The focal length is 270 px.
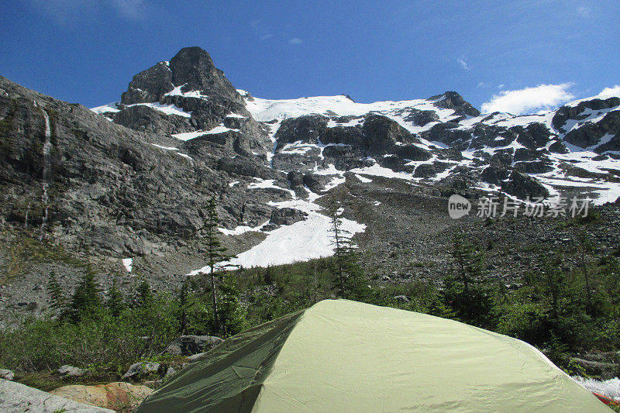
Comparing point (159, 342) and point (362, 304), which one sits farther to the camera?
point (159, 342)

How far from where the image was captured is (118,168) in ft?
157

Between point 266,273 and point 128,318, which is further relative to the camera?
point 266,273

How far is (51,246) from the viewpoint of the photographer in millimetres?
35000

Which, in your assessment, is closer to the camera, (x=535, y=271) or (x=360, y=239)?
(x=535, y=271)

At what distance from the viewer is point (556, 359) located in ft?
21.0

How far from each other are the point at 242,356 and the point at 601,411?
464cm

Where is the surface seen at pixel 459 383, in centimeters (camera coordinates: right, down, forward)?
(180, 214, 327)

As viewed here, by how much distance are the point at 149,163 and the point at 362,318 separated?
58636mm

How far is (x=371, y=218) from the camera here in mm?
56250

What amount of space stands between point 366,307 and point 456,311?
20.7ft

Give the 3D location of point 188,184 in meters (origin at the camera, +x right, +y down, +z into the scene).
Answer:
(-25.36, -4.70, 56.53)

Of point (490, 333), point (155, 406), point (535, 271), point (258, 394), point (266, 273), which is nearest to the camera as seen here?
point (258, 394)

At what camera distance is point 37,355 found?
730 cm

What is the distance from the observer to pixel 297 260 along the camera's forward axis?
136ft

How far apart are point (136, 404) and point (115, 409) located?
0.34 metres

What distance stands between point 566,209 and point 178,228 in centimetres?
5343

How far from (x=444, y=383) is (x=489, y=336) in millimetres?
1739

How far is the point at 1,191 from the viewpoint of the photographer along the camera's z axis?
36688 mm

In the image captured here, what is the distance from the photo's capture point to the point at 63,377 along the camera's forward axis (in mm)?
6273

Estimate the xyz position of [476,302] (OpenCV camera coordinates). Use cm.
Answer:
(597, 345, 971)

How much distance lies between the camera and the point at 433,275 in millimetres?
20656

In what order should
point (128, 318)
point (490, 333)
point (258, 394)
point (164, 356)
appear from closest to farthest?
point (258, 394) < point (490, 333) < point (164, 356) < point (128, 318)
